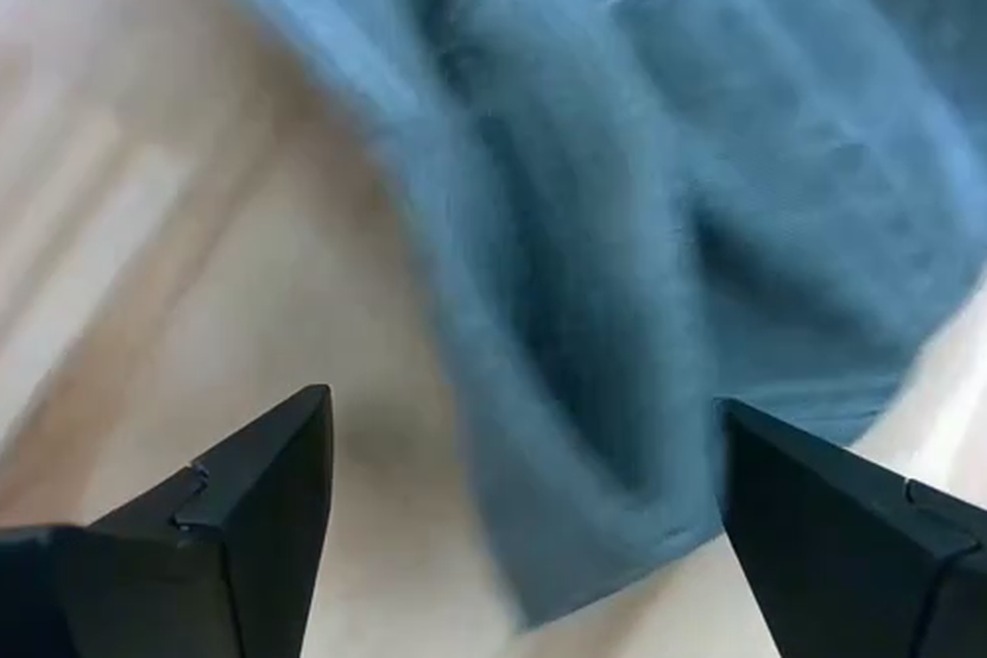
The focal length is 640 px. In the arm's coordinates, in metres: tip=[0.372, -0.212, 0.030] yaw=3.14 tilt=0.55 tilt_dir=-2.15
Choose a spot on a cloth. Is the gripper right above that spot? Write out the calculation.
Cloth: pixel (696, 142)
Where the gripper would land: (555, 429)
Gap right in the image ~ 0.028 m
Gap up in the image ~ 0.053 m
Image right, in the arm's axes = (cos(yaw), sin(yaw)) = (cos(3.14), sin(3.14)) = (-1.000, 0.002)
Image up, in the arm's axes = (-sin(yaw), cos(yaw)) = (-0.002, -1.000)
Move = gap right * image right + gap up * image up = 0.028 * (-1.000, 0.002) + 0.053 * (-0.002, -1.000) = (-0.028, -0.053) m
Target = tip + move = (0.372, -0.212) + (-0.028, -0.053) = (0.344, -0.265) m
Distance to move = sqrt((-0.028)**2 + (-0.053)**2) = 0.060 m
Lined up (within 0.02 m)? 0.060 >= 0.02, so no
